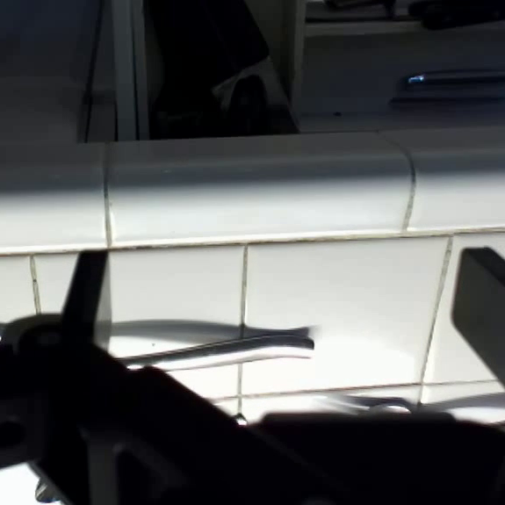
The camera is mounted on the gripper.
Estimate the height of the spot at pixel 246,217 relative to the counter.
0 millimetres
